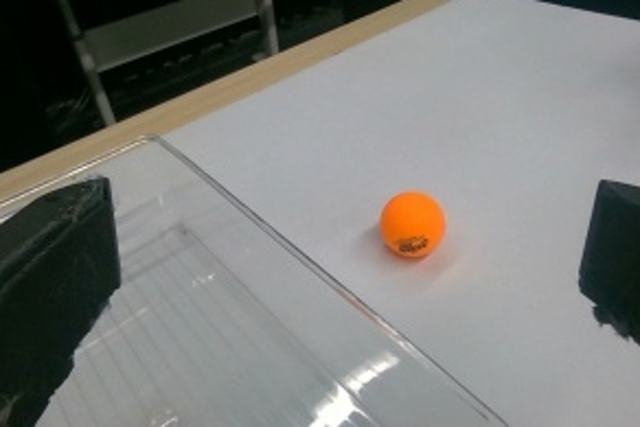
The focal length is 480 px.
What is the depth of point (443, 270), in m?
0.297
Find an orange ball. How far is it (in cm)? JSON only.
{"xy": [410, 213], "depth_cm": 28.8}
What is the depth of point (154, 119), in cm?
53.1
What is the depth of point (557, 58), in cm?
51.1
